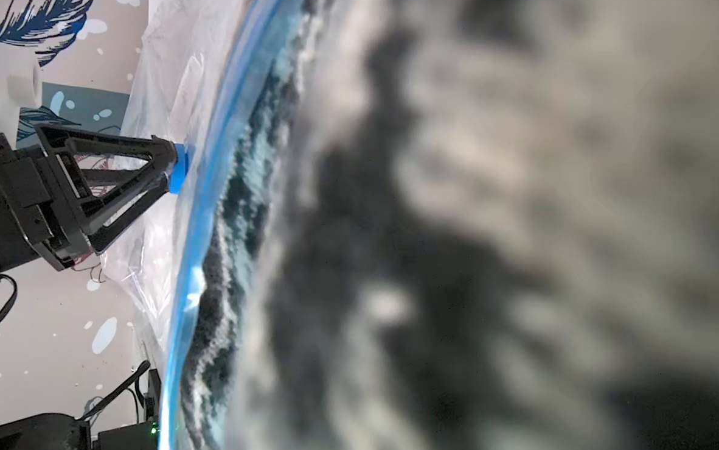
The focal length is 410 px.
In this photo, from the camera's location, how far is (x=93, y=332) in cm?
62.3

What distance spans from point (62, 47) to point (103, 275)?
298mm

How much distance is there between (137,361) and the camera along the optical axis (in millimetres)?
614

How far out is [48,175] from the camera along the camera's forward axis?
214 mm

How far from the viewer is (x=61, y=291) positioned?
58.6 cm

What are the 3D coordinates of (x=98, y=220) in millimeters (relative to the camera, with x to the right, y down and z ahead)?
(-151, -2, 229)

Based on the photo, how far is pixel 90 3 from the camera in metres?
0.519

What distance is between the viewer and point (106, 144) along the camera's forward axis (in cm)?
24.7

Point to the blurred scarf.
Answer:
(484,282)

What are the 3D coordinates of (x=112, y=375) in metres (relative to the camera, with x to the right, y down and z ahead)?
(-0.422, 0.240, 0.656)

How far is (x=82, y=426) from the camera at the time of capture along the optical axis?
0.377 m

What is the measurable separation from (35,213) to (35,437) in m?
0.243

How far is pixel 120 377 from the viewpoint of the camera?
66.5cm

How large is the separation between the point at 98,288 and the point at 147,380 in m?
0.236
